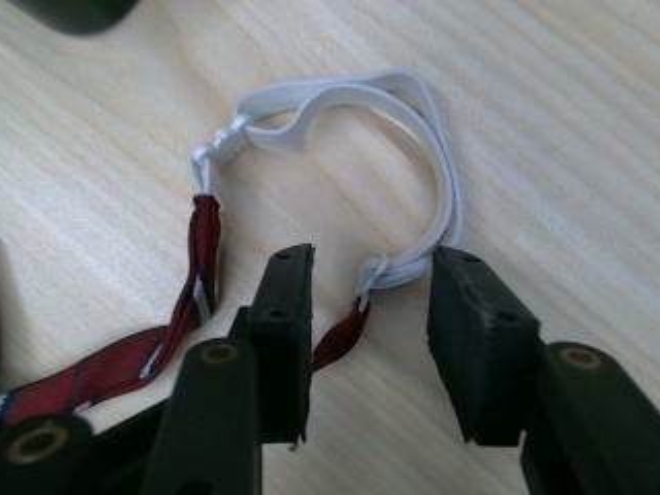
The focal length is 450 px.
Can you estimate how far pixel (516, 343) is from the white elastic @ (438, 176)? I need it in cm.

6.1 centimeters

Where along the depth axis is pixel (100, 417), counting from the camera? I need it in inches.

4.9 inches

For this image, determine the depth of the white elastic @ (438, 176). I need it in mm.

120 millimeters

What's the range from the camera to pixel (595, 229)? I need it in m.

0.119 meters

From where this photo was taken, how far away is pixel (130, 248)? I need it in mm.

126 millimeters

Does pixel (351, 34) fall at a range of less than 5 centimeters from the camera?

No

